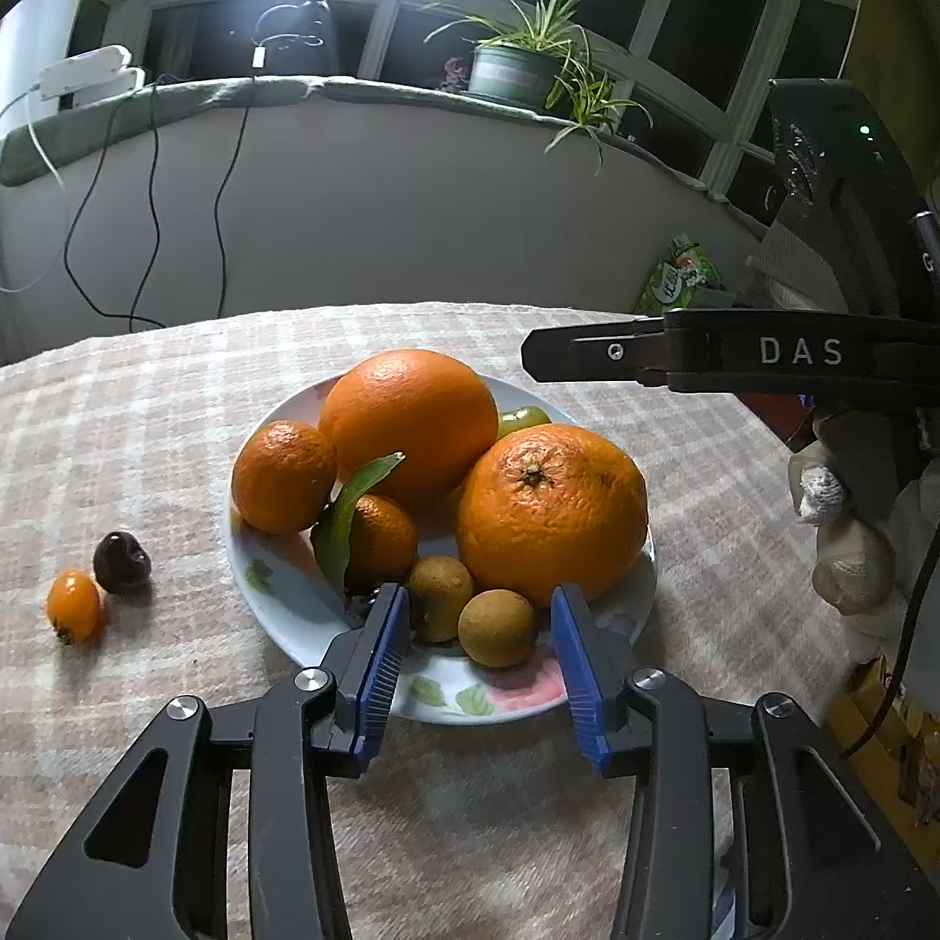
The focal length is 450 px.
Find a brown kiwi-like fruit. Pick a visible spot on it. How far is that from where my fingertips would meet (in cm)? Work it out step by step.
Where the fingertips would meet: pixel (479, 596), depth: about 13.1 cm
Brown kiwi-like fruit: pixel (438, 579), depth: about 14.7 cm
Forward = object depth - fingertip depth = 14.7 - 13.1 = 1.6 cm
Right of the fingertips: about -1.4 cm
Down from the fingertips: about -0.2 cm
Distance = sqrt(forward^2 + right^2 + down^2) = sqrt(1.6^2 + (-1.4)^2 + (-0.2)^2) = 2.1 cm
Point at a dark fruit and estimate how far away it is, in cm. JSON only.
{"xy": [121, 562], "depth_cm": 12.8}
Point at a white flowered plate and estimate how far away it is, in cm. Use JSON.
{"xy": [298, 608], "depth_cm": 13.2}
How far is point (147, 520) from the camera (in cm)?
16.0
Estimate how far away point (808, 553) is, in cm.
26.1
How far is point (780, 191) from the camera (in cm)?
147.0
